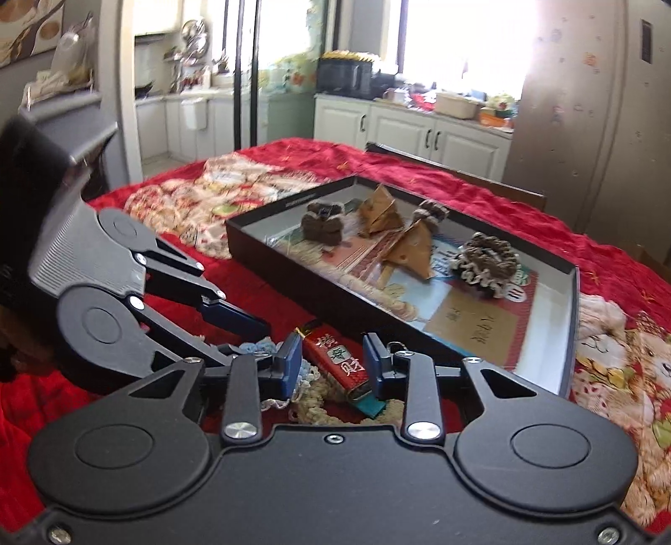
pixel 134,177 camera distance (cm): 127
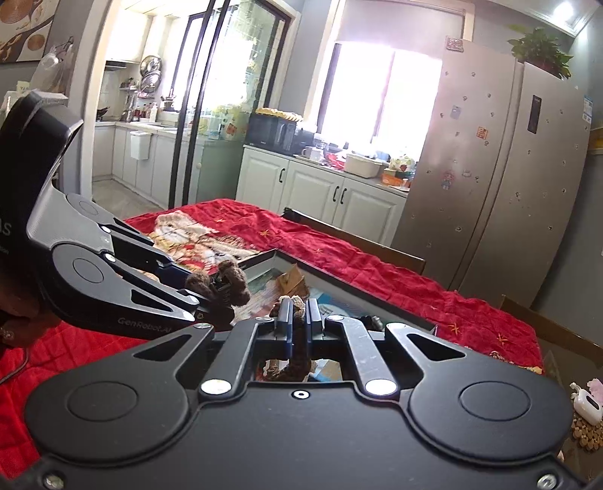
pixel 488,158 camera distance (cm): 112
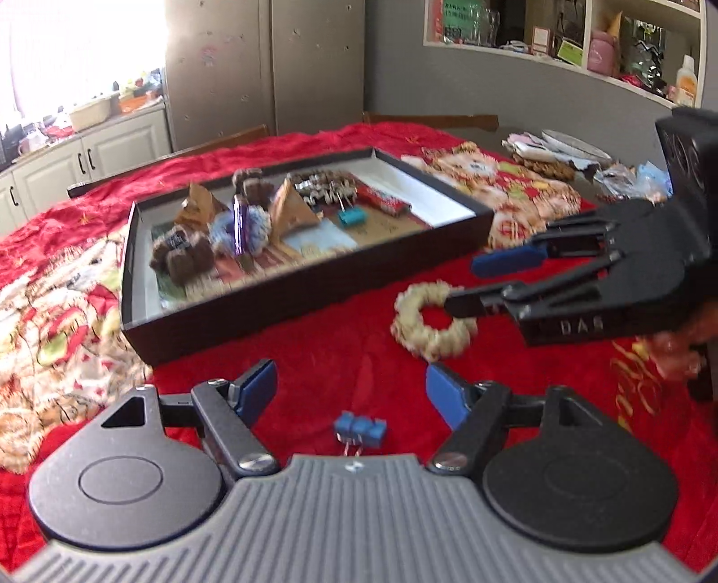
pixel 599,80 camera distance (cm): 63
